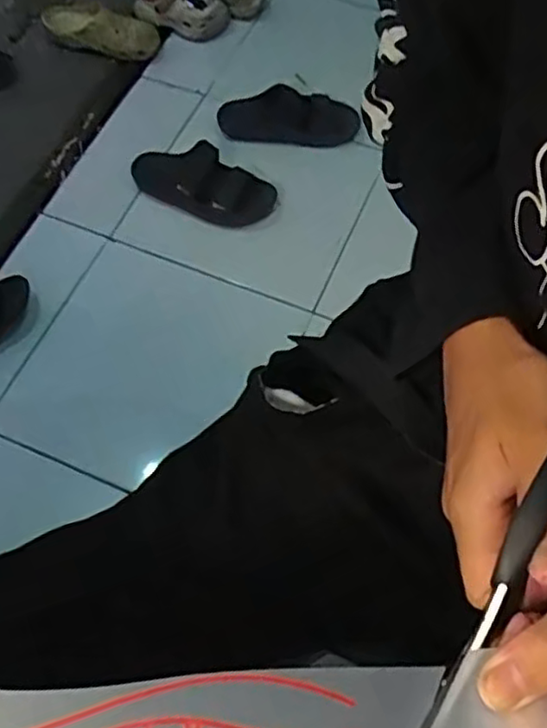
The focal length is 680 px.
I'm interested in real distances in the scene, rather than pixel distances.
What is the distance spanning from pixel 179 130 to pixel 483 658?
4.159 ft

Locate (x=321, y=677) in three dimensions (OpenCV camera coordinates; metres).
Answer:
(0.018, 0.114, 0.248)

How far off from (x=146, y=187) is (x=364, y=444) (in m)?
0.97

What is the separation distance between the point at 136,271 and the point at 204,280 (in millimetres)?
131

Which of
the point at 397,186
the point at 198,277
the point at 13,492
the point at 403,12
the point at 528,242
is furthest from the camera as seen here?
the point at 198,277

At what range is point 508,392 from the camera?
0.29m

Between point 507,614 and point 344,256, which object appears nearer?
point 507,614

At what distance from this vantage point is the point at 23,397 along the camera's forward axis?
1.17 meters

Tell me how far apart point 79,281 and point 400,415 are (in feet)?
3.07

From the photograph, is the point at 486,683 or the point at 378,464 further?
the point at 378,464

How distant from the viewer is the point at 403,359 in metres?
0.40

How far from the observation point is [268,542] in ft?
1.41

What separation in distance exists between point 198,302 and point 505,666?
1158 mm

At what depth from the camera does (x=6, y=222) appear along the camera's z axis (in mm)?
1341

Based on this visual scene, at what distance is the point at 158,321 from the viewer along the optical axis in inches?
52.44

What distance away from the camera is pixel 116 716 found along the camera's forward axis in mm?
233

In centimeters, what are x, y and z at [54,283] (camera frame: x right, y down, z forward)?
(-38.7, -14.2, 121.1)

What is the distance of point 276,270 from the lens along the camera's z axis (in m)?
1.35

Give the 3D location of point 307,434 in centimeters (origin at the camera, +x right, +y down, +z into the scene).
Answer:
(2.1, 4.3, 41.7)

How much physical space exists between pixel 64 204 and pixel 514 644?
126.3 centimetres

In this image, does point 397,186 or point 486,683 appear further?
point 397,186

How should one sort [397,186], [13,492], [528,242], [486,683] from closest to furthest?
[486,683] < [528,242] < [397,186] < [13,492]

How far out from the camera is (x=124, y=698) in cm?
23.6
